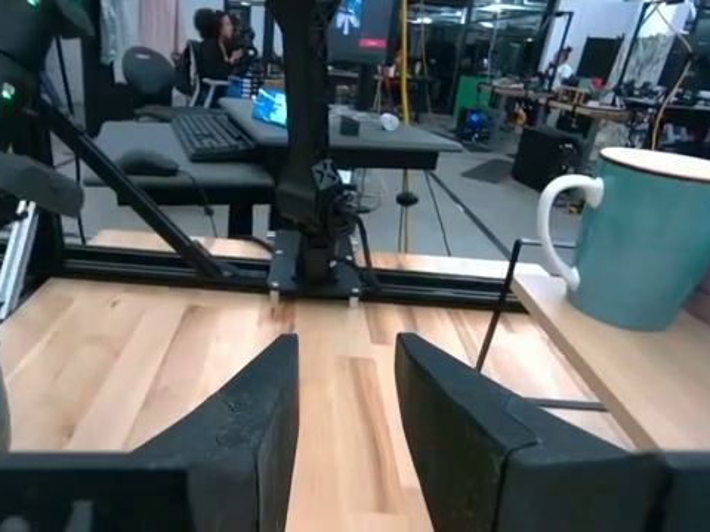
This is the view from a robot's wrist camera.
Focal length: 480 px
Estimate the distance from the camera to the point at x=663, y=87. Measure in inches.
157.4

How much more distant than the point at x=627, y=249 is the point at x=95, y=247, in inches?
11.7

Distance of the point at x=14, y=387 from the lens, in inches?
16.6

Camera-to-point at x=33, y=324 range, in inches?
20.2

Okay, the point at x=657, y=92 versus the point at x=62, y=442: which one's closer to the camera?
point at x=62, y=442

